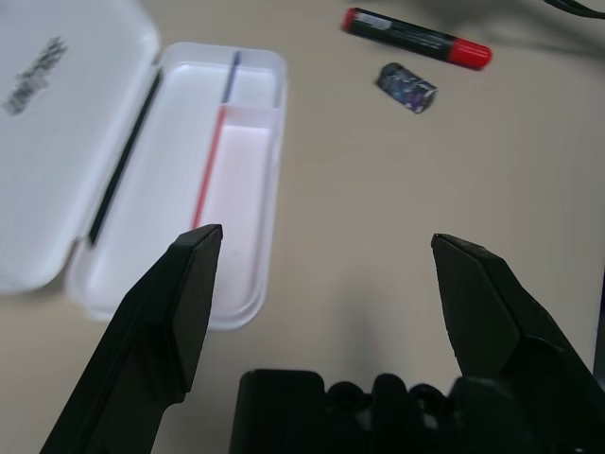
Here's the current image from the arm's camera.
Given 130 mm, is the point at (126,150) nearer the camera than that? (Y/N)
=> N.
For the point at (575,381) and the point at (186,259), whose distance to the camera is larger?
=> The point at (186,259).
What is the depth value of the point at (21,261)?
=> Approx. 152 mm.
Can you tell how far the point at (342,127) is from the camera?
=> Approx. 253 mm.
